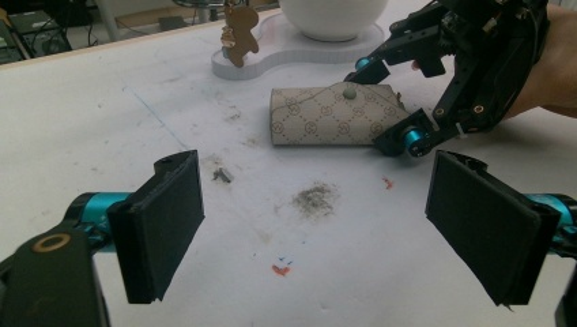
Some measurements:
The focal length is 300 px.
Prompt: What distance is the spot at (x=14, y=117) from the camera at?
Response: 24.3 centimetres

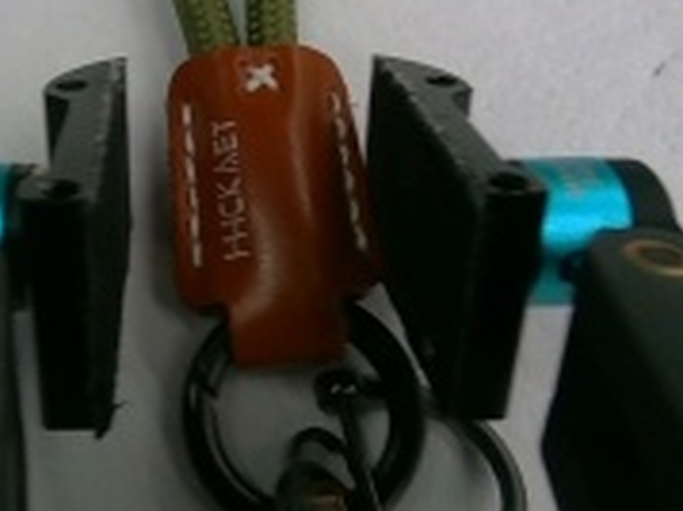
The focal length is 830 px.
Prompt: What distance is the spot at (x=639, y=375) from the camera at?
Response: 6.5 centimetres

